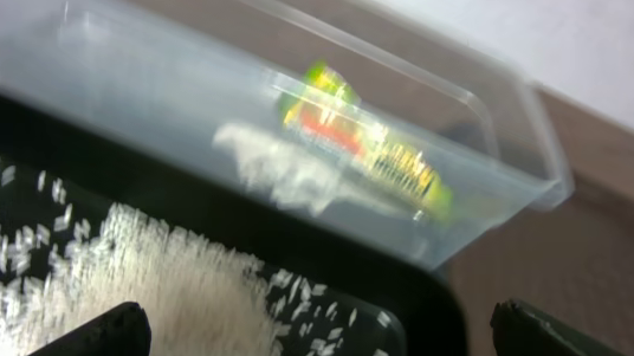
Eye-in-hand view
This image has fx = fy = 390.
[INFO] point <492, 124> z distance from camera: 0.25 m
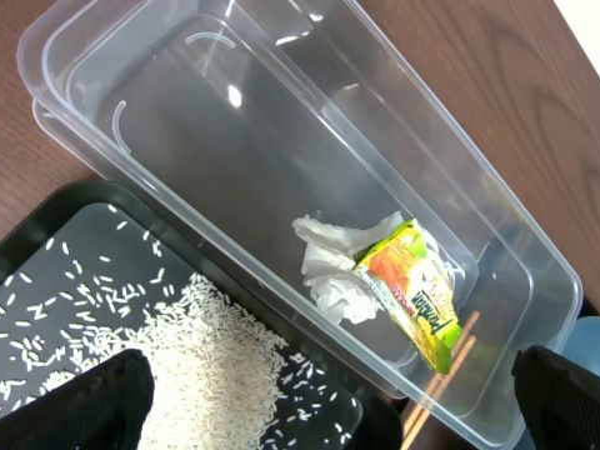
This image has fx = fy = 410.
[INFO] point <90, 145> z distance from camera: 0.24 m
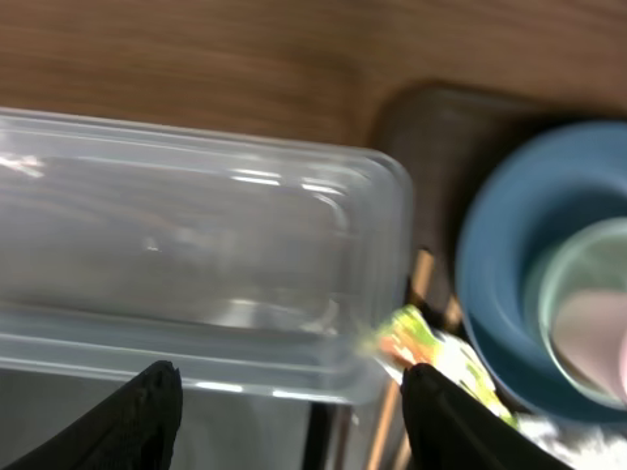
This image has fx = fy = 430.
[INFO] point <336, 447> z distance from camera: 0.32 m
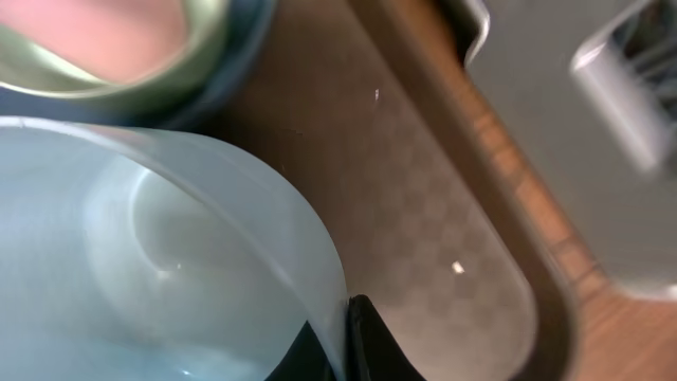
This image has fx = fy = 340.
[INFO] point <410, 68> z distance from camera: 0.20 m
